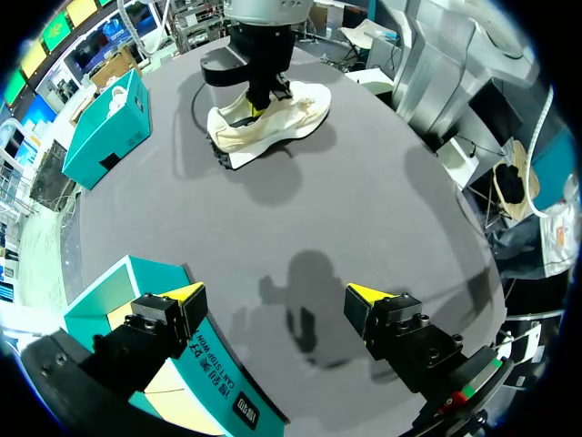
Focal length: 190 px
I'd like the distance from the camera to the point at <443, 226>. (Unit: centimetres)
Maybe 30.7 cm.
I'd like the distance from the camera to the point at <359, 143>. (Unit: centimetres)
Maybe 37.2 cm.
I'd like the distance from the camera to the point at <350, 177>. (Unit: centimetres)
Maybe 34.7 cm.
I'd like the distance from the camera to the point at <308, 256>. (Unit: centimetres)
Maybe 30.7 cm.
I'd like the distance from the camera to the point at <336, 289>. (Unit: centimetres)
Maybe 28.8 cm.
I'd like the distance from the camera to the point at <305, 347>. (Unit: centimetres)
Maybe 26.0 cm.
